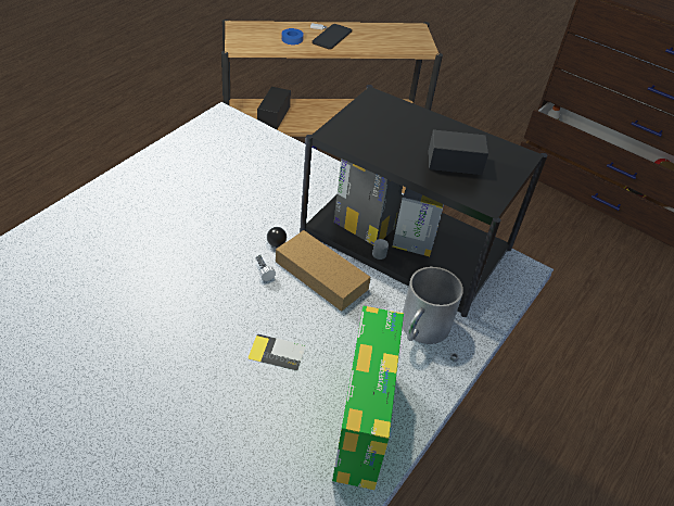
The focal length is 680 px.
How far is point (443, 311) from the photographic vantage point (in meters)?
1.106

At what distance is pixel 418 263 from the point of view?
4.199ft

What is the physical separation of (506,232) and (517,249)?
0.312 feet

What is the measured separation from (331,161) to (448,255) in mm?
367

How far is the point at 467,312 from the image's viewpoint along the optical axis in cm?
120.8

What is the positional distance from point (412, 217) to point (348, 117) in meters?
0.215

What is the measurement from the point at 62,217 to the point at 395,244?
655 mm

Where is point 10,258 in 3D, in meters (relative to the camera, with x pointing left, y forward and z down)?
(0.604, 1.218, 0.011)

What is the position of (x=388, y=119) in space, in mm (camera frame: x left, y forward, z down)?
(-92, 1227, -240)

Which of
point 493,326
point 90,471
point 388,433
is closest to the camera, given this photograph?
point 388,433

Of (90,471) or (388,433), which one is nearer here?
(388,433)

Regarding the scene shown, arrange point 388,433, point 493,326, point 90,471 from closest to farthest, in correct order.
point 388,433, point 90,471, point 493,326

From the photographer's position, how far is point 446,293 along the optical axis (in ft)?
3.880

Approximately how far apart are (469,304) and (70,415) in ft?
2.236

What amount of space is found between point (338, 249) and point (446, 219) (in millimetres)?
236

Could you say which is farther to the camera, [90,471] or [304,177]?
[304,177]

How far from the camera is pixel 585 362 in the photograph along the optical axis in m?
2.358

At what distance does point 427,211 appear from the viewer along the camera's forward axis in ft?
4.005

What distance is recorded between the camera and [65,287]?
1.183 m

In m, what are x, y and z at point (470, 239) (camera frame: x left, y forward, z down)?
(-0.261, 1.338, -0.027)

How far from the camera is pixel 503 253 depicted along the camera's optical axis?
1318 millimetres

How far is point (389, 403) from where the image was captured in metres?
0.904
